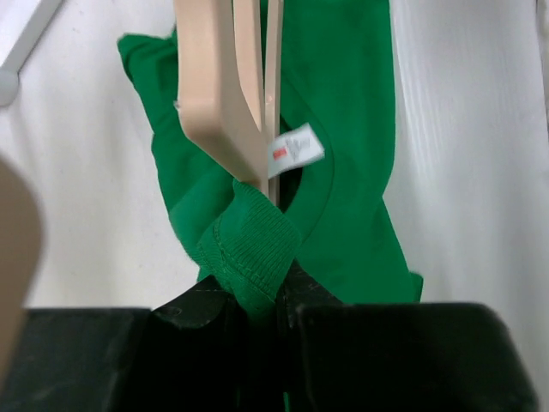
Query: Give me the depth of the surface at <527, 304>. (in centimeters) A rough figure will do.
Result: roughly 24cm
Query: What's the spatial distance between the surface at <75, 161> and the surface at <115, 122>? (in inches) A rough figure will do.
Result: roughly 3in
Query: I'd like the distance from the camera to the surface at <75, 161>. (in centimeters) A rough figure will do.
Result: roughly 37cm
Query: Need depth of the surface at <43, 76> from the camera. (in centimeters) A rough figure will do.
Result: roughly 38cm
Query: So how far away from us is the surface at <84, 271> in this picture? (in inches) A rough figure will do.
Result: roughly 15in
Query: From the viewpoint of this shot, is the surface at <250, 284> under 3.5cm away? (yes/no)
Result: no
